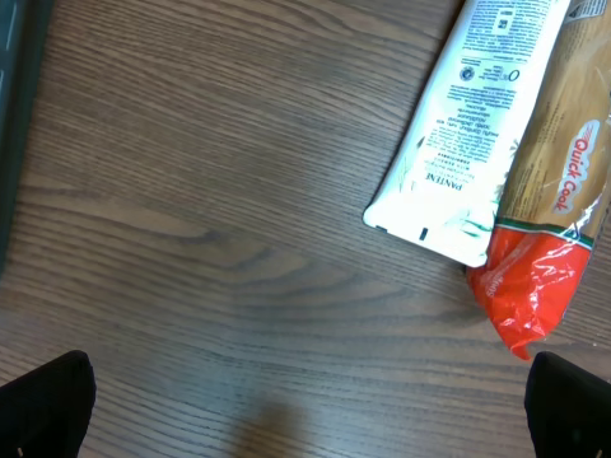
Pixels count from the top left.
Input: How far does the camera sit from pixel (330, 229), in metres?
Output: approximately 0.270 metres
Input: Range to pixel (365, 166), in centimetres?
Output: approximately 26.6 centimetres
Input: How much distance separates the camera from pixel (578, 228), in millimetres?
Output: approximately 205 millimetres
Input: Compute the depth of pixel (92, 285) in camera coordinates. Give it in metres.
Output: approximately 0.276 metres
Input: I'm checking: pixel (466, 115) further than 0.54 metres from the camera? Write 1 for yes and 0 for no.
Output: 0
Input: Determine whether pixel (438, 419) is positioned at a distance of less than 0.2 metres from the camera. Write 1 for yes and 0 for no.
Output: 0
